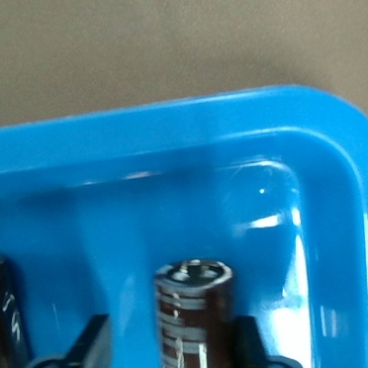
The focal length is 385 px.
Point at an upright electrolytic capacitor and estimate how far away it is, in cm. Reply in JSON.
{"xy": [194, 332], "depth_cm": 13.2}
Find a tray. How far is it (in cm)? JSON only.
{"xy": [342, 149], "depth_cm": 11.5}
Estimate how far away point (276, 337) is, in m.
0.162
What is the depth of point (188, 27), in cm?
14.0
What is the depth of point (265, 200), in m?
0.150
